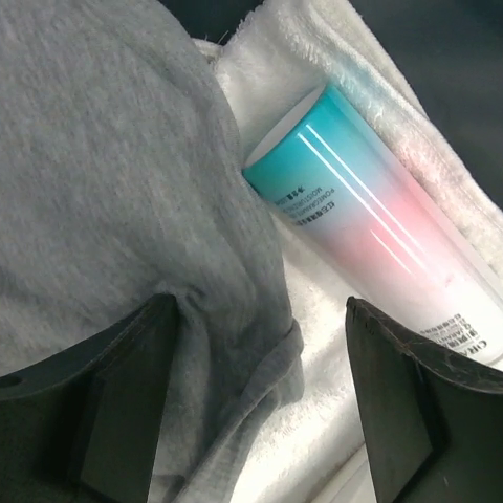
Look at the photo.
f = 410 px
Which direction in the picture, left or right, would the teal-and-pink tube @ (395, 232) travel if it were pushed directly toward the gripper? left
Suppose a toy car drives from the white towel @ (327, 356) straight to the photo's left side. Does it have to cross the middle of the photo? yes
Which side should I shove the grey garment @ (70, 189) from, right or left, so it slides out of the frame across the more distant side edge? left
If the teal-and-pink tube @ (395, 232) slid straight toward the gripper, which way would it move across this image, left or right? left
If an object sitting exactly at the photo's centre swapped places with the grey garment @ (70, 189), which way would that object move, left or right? left
